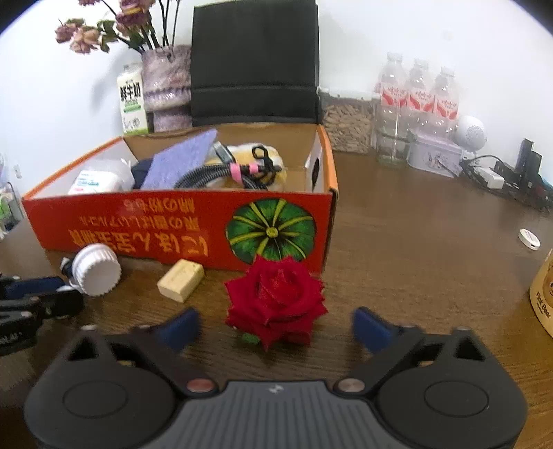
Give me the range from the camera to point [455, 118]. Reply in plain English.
Relative to the camera, point [455, 118] sits at a depth of 40 centimeters.
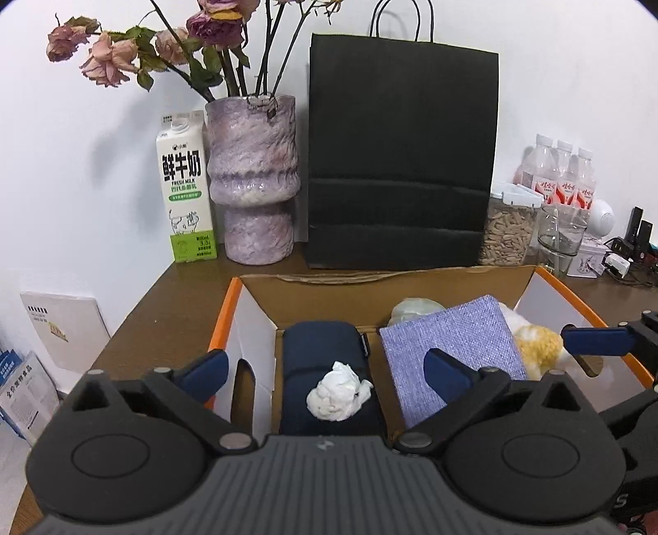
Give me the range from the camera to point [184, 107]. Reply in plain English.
Relative to the camera, point [184, 107] sits at a depth of 43 centimeters.
